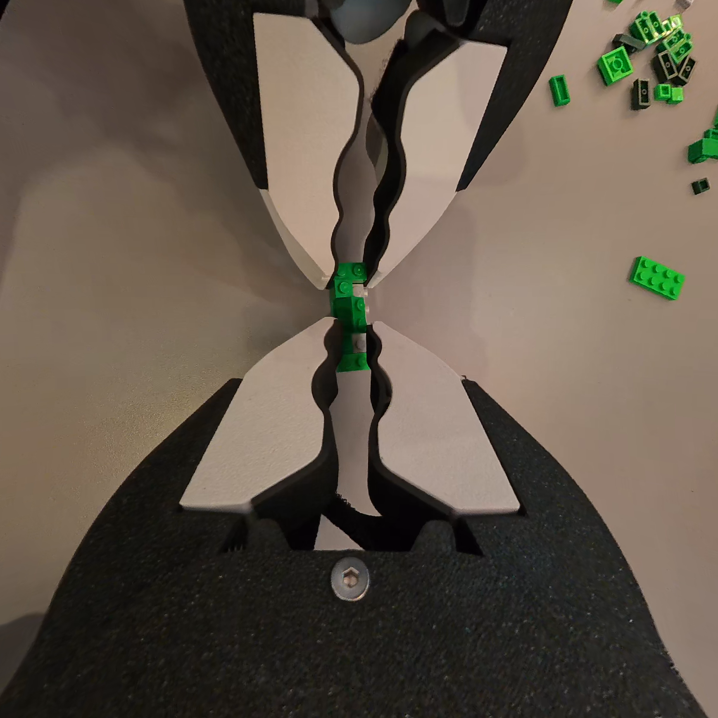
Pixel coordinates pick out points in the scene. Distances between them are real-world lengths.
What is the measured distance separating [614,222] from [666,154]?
0.185 ft

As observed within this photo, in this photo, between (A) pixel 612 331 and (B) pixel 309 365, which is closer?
(B) pixel 309 365

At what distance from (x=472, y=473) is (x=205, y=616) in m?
0.052

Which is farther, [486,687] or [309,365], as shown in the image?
[309,365]

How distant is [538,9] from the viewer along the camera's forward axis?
8.2 centimetres

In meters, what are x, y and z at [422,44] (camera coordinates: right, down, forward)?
(0.018, -0.089, 0.092)

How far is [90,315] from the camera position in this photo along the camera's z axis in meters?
0.162

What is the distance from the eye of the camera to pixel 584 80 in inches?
7.69

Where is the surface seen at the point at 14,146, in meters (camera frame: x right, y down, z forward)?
(-0.166, -0.102, 0.154)

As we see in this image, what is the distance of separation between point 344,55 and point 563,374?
193 millimetres

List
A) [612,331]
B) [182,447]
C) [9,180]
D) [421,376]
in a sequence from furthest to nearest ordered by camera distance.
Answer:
[612,331]
[9,180]
[421,376]
[182,447]

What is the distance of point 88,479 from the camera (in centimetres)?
16.5

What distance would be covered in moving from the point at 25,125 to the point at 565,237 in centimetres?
29.0

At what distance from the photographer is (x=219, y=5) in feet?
0.228

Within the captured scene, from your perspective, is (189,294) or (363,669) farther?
(189,294)

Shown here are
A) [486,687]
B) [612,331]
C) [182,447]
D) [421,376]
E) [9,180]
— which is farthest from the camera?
[612,331]

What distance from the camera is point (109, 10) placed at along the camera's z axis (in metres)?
0.157

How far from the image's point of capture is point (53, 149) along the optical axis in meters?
0.156

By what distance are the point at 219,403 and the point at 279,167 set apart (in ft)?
0.234

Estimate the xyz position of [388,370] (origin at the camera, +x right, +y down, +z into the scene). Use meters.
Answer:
(0.009, 0.003, 0.098)

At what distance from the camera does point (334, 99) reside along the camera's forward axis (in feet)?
0.287

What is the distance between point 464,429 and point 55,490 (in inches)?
7.80

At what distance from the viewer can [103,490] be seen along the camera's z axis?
16.6 cm
